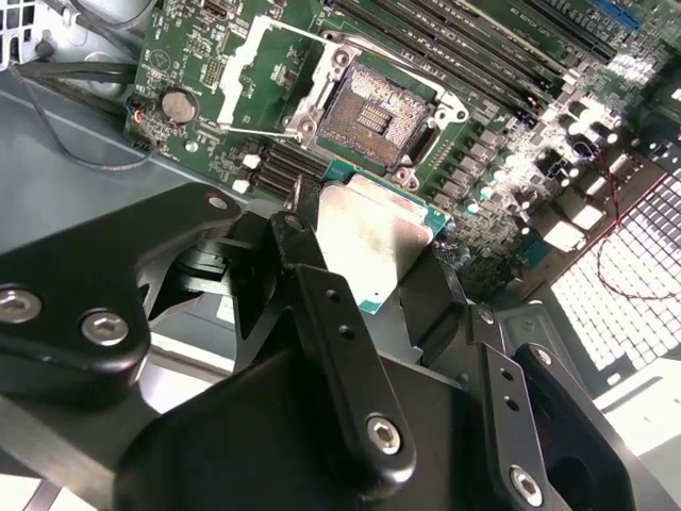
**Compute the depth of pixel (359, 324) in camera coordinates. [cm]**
Pixel (359, 324) sits about 8.5 cm away.

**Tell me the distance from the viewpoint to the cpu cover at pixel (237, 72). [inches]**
It's about 10.0 in away.

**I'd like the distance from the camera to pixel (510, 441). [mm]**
About 76 mm from the camera.

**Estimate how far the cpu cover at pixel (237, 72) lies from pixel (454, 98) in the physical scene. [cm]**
About 13.4 cm.

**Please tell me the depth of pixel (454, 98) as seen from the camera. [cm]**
25.9 cm or so.

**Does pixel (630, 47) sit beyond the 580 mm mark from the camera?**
no

